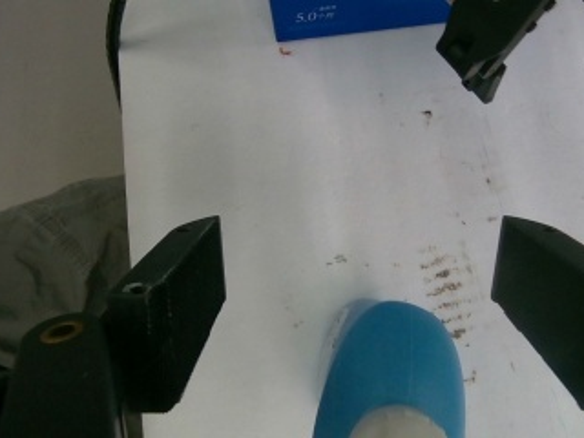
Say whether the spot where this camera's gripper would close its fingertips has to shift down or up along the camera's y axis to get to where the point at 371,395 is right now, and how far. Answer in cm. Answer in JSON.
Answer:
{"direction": "down", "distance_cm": 5.0}

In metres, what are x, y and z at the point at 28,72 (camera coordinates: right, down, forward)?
(-0.736, -0.413, 1.166)

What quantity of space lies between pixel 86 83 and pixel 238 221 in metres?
1.05

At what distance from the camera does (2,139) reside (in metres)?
1.13

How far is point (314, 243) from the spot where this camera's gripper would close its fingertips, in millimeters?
203

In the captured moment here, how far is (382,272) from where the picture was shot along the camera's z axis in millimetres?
305

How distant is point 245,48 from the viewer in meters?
0.36

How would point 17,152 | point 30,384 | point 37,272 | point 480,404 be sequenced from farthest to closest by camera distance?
point 17,152, point 37,272, point 480,404, point 30,384

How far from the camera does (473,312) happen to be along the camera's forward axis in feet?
0.96

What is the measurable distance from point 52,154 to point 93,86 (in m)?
0.22

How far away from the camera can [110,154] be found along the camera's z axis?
3.600 ft

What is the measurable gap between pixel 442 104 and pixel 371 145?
0.236 feet

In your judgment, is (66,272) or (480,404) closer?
(480,404)

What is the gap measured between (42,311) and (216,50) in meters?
0.31

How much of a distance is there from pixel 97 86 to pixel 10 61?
0.27 meters

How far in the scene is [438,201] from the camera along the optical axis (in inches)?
12.30

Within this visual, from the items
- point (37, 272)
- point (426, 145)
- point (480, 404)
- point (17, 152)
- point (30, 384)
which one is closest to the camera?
point (30, 384)

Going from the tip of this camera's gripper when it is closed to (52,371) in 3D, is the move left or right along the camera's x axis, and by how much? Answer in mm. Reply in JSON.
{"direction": "left", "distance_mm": 51}

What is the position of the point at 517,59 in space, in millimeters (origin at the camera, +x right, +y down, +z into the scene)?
(199, -141, 333)

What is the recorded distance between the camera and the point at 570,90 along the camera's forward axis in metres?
0.32

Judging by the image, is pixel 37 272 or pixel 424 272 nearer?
pixel 424 272

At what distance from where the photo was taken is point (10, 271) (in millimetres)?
417

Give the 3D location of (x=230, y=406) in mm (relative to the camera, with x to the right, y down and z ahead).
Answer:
(-44, 137, 294)

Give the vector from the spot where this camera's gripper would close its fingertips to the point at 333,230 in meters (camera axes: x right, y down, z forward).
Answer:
(0.016, 0.003, 0.203)

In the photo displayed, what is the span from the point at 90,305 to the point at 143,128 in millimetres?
201

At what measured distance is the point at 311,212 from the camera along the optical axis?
12.57 inches

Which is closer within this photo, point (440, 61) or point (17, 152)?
point (440, 61)
